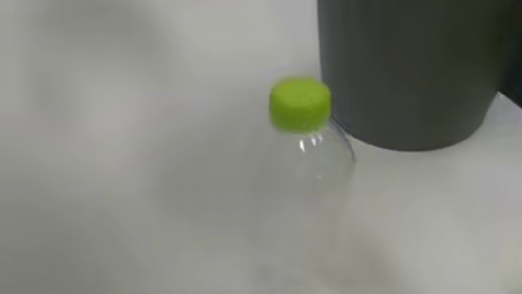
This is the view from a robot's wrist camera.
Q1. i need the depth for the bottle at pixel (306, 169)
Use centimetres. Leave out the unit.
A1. 31.8

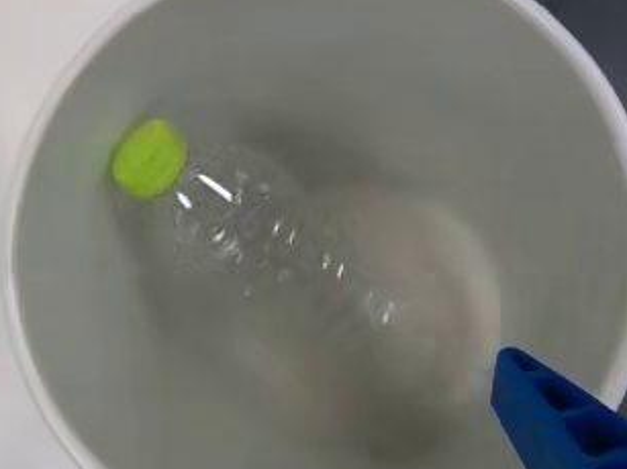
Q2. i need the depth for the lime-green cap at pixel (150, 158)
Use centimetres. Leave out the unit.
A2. 33.4

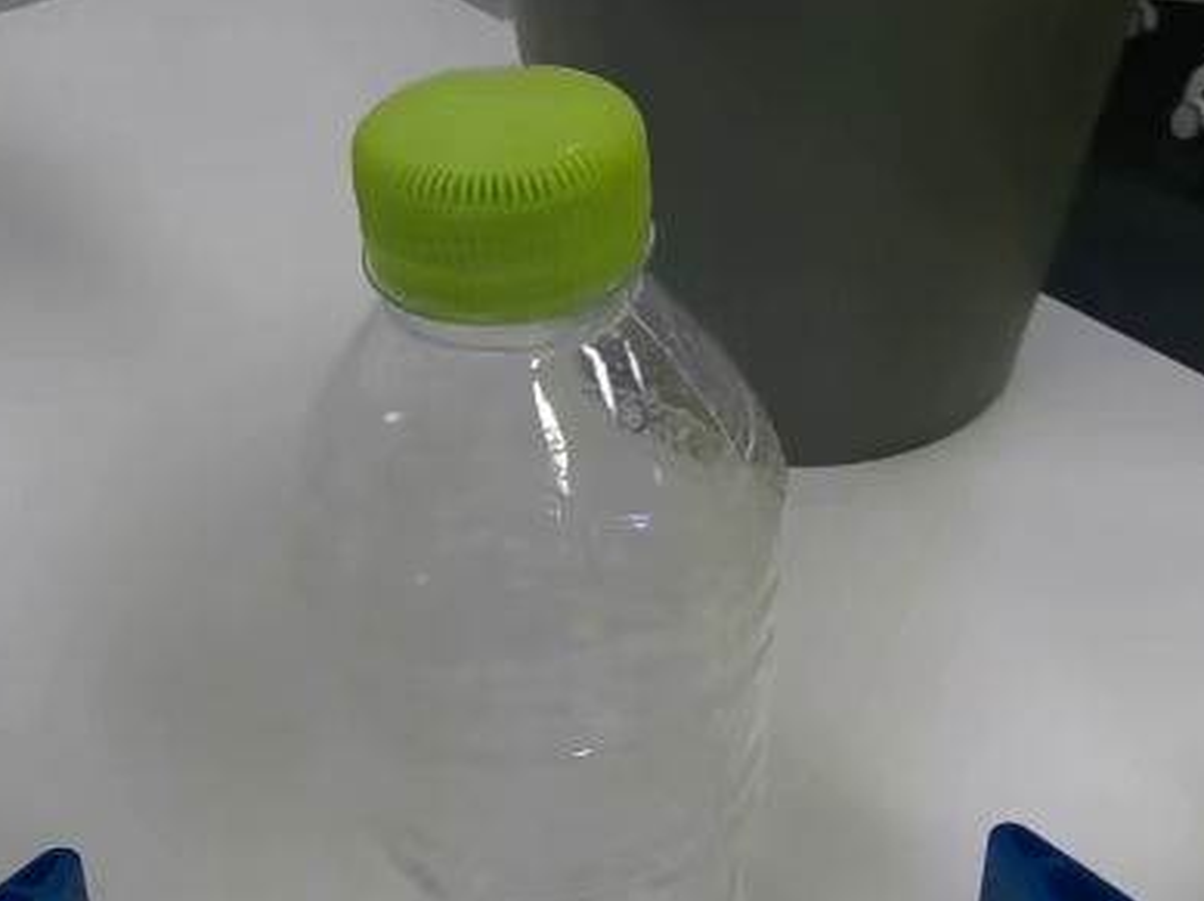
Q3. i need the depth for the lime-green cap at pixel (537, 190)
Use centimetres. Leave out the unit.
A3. 11.7

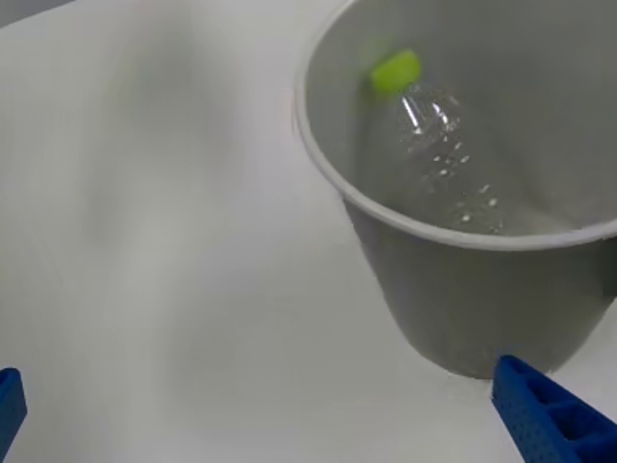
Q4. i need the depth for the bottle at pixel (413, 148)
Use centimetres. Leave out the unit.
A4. 45.5

